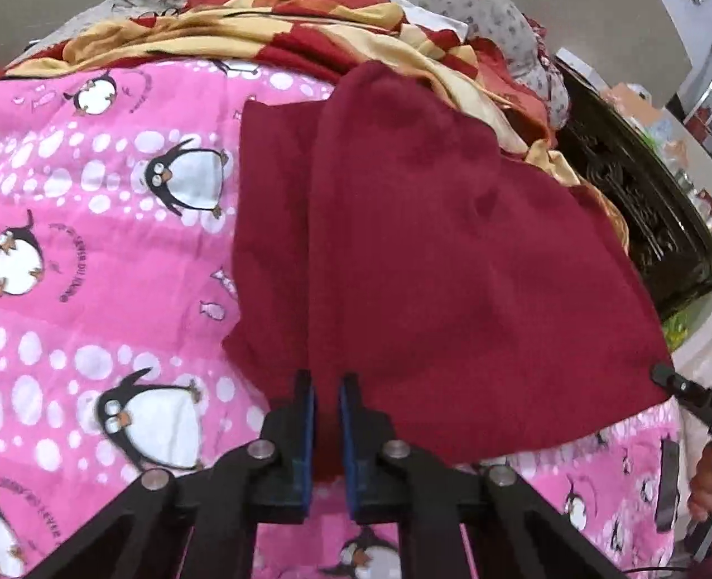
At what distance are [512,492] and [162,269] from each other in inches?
6.92

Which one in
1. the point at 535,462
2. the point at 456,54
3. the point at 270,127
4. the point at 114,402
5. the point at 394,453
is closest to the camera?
the point at 394,453

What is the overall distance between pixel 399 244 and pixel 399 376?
0.062 m

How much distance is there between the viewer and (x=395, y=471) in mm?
73

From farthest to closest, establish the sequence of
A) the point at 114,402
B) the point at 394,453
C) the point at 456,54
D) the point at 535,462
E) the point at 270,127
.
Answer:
the point at 456,54 > the point at 535,462 > the point at 270,127 > the point at 114,402 > the point at 394,453

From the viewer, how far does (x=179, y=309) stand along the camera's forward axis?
155 millimetres

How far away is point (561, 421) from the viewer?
17.2 cm

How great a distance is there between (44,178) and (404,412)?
0.242m

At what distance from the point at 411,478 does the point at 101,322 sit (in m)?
0.148

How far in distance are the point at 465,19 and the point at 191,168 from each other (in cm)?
88.2

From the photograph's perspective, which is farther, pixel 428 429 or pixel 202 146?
pixel 202 146

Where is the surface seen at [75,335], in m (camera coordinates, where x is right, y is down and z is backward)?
(-0.129, 0.021, -0.118)

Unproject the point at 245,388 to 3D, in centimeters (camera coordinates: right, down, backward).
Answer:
(-5.3, 4.9, -15.7)

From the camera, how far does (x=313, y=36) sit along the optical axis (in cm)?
27.3

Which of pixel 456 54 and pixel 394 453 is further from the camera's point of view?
pixel 456 54

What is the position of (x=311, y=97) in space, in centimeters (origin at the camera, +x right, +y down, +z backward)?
(-3.2, -15.2, -23.9)

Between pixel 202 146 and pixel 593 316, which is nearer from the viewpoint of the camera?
pixel 202 146

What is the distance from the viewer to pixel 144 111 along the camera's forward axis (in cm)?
16.9

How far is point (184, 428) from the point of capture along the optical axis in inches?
5.15

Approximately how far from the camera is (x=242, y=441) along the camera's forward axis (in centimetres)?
14.2

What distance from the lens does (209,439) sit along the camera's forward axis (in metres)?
0.135

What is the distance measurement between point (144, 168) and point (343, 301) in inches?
5.62

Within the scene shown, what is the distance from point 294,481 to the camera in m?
0.070
